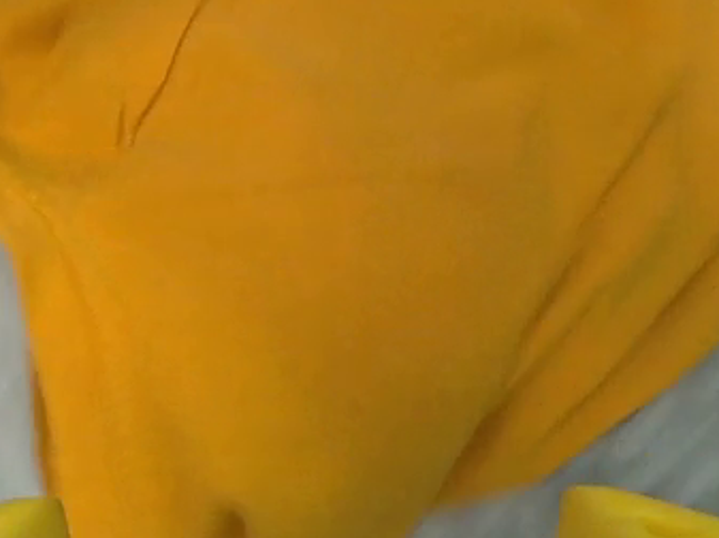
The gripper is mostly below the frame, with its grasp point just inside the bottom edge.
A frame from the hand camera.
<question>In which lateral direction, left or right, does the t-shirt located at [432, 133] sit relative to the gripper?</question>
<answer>right</answer>
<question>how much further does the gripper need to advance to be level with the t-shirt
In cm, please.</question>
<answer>about 16.7 cm</answer>
